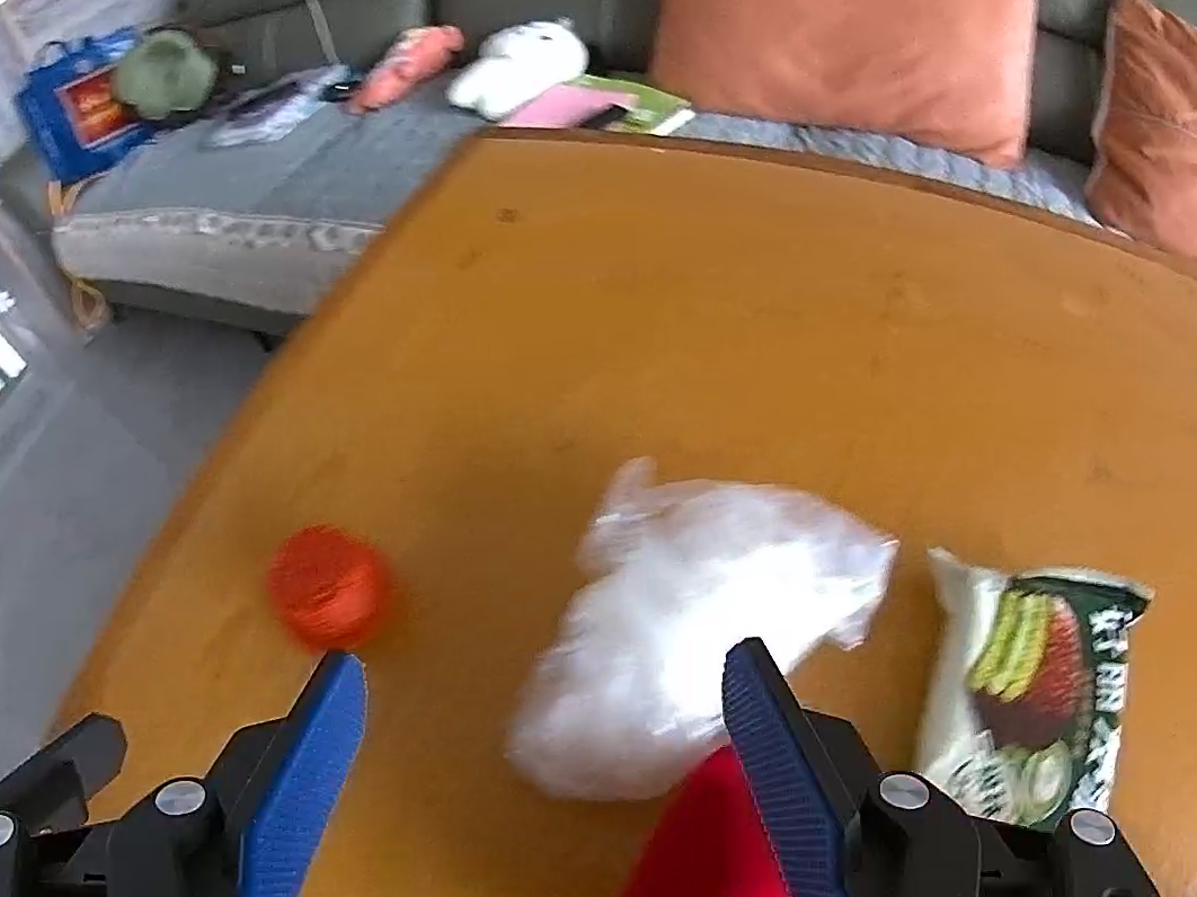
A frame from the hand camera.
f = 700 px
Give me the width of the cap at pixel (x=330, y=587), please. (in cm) 4.2
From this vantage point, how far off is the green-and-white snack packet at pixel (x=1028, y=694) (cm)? 14.7
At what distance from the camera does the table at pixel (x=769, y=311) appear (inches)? 10.9
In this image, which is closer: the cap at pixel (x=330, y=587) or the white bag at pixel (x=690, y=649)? white bag
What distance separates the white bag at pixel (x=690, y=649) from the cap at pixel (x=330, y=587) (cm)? 11.1
